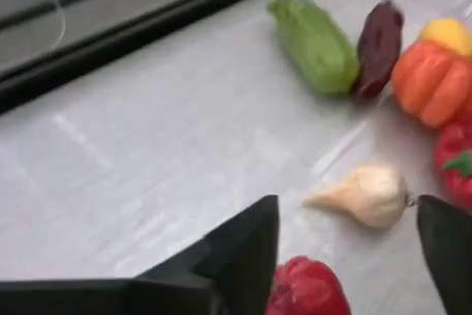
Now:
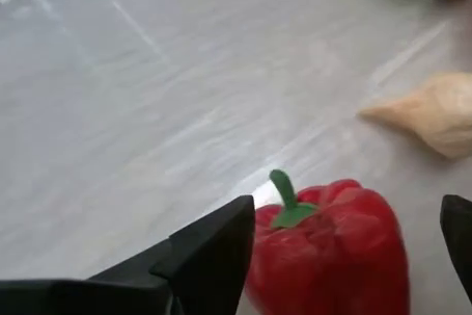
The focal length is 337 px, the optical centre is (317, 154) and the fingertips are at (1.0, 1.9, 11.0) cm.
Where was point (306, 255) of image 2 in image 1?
out of view
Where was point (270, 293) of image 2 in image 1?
out of view
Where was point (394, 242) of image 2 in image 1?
[338, 297]
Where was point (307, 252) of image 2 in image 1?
[275, 313]
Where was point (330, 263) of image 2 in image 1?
out of view
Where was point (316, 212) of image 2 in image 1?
[278, 283]
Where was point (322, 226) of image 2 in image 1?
[282, 293]
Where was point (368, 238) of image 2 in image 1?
[318, 295]
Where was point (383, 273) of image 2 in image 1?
out of view
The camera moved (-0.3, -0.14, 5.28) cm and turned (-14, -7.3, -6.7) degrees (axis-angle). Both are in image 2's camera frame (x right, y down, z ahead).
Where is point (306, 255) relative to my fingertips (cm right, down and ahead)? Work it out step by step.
Same point in image 1: out of view, so can't triangulate
Estimated depth ≈ 11.6 cm
Right of the camera = (x - centre x) × depth / focal length = (306 - 317) × 11.6 / 337 = -0.4 cm
Down from the camera = (y - centre y) × depth / focal length = (255 - 154) × 11.6 / 337 = 3.5 cm
Offset = (right, down, depth) - fingertips = (-0.4, 3.5, 11.6) - (1.0, 1.9, 11.0) = (-1.4, 1.6, 0.6) cm
Would closing now pinch that exact spot? maybe
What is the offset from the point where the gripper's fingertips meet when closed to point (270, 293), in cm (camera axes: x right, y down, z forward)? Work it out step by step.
Same point in image 1: out of view, so can't triangulate
Estimated depth ≈ 11.7 cm
Right of the camera = (x - centre x) × depth / focal length = (270 - 317) × 11.7 / 337 = -1.6 cm
Down from the camera = (y - centre y) × depth / focal length = (293 - 154) × 11.7 / 337 = 4.8 cm
Offset = (right, down, depth) - fingertips = (-1.6, 4.8, 11.7) - (1.0, 1.9, 11.0) = (-2.6, 2.9, 0.7) cm
Would closing now pinch that exact spot? no
